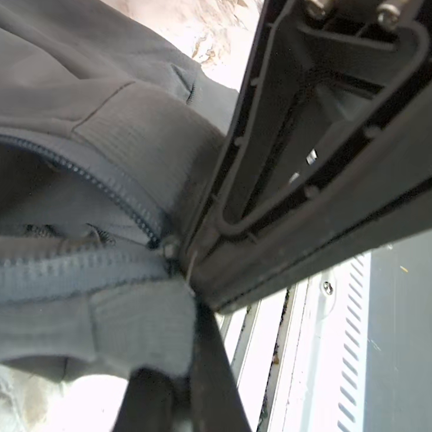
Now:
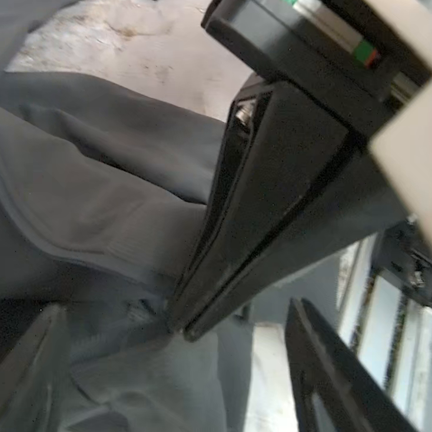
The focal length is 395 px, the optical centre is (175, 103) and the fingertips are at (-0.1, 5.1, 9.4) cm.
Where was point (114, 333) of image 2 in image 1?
[84, 270]
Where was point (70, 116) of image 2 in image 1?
out of view
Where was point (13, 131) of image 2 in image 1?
out of view
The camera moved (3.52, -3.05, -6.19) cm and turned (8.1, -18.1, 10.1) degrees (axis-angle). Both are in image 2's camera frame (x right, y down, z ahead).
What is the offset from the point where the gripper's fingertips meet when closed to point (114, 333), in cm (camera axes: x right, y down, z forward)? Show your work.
In image 1: (84, 270)
Lens distortion: small
Corrected for the turn = (84, 270) rotated by (-8.1, 18.1, -10.1) degrees = (246, 342)
Disparity in x = 246 − 114 = 132 px
Pixels from centre = 246 − 175 = 71 px
Depth = (focal length × move right − pixels from centre × move ahead) ÷ disparity = (395 × 3.52 − 71 × (-6.19)) ÷ 132 = (1390.4 − (-439.49)) ÷ 132 = 1829.89 ÷ 132 = 13.9 cm
Right of the camera ≈ -2.2 cm
Down from the camera ≈ 7.6 cm
From the fingertips = (right, down, depth) − fingertips = (-2.2, 7.6, 13.9) − (-0.1, 5.1, 9.4) = (-2.1, 2.5, 4.5) cm
If I closed now, would that point be between the fingertips? no
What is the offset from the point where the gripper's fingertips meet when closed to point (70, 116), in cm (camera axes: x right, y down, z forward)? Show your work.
In image 1: out of view, so can't triangulate
Depth ≈ 34.4 cm
Right of the camera = (x − centre x) × depth ÷ focal length = (70 − 175) × 34.4 ÷ 395 = -9.1 cm
Down from the camera = (y − centre y) × depth ÷ focal length = (116 − 103) × 34.4 ÷ 395 = 1.1 cm
From the fingertips = (right, down, depth) − fingertips = (-9.1, 1.1, 34.4) − (-0.1, 5.1, 9.4) = (-9.0, -4.0, 25.0) cm
If I closed now, would that point be between the fingertips? no
